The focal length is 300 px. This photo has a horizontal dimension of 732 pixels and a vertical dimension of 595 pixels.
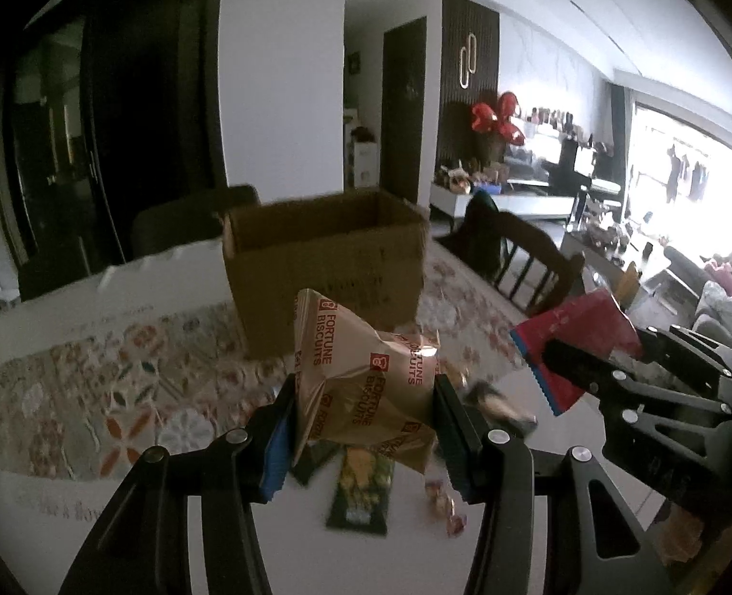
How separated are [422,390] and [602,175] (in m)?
4.459

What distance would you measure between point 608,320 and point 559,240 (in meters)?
3.352

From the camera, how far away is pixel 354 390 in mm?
95

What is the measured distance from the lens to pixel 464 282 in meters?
0.503

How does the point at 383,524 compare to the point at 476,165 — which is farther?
the point at 476,165

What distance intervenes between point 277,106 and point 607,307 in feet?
4.763

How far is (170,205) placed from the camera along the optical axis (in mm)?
616

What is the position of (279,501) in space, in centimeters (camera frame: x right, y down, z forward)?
(-7.9, 18.3, 21.1)

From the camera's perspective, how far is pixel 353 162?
11.108ft

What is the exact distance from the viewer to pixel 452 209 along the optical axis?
90.19 inches

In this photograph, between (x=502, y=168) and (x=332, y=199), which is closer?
(x=332, y=199)

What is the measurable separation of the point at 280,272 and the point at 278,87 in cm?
127.2

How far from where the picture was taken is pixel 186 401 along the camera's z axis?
29.1 centimetres

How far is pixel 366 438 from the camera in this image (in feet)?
0.326

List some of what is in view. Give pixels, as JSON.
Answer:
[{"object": "table", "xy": [60, 484]}]

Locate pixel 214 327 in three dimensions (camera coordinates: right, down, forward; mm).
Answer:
(-228, 43, 400)

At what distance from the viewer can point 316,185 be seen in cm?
143.7

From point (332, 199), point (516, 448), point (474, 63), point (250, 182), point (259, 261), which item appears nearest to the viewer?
point (516, 448)
